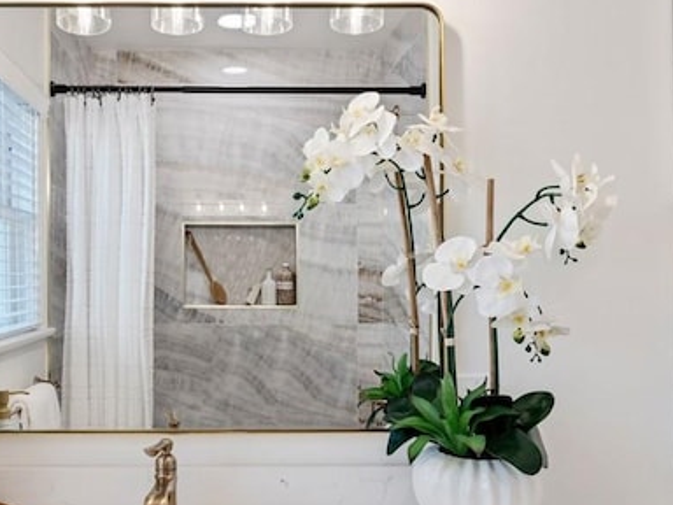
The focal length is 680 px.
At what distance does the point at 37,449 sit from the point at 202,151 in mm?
658

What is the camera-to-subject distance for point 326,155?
45.1 inches

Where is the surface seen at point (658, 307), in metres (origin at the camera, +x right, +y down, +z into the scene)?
(0.63, 0.11, 1.41)

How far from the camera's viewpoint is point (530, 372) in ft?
4.52

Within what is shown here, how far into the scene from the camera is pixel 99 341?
4.14 feet

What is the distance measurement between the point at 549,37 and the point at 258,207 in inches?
26.3

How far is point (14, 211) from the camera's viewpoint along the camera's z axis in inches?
49.7

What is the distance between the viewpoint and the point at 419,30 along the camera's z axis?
1366mm

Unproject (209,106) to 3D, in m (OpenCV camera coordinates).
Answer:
(-0.25, -0.28, 1.30)

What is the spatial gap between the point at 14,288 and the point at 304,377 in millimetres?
586

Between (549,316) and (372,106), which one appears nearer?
(372,106)

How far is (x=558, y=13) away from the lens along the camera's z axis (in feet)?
4.65

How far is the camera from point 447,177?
1333 mm

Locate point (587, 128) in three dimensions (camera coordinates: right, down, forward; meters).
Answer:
(0.49, -0.24, 1.41)

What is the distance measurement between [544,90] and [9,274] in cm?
111

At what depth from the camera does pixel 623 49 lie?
1.43m

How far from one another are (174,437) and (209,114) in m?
0.63

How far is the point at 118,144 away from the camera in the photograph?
1.28 metres

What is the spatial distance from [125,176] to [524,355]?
0.85 m

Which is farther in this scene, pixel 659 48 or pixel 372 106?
pixel 659 48

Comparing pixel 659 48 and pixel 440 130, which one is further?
pixel 659 48
